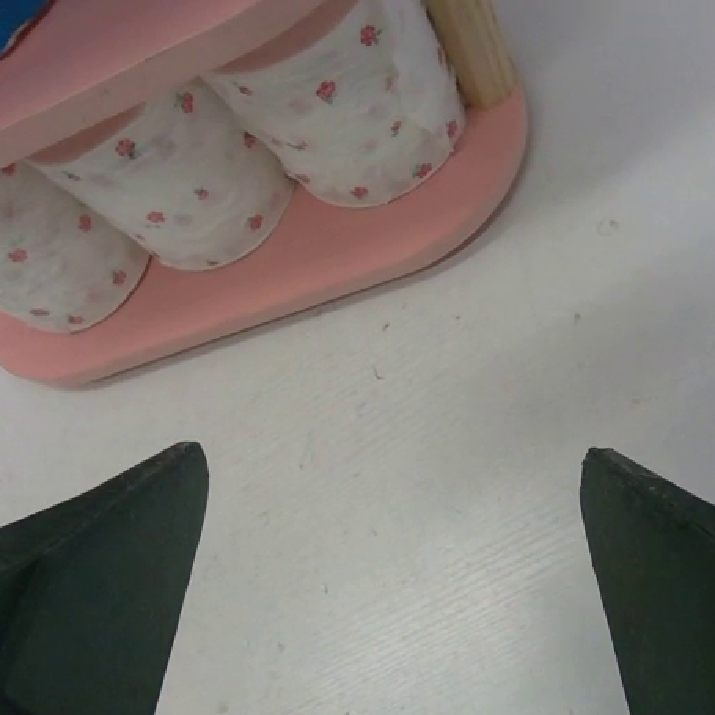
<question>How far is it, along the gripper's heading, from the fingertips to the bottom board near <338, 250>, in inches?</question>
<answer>8.5 in</answer>
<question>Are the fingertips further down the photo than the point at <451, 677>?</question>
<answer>no</answer>
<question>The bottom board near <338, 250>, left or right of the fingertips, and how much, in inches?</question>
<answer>left: 1.3 in</answer>
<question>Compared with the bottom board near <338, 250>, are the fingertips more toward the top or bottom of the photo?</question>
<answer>bottom</answer>
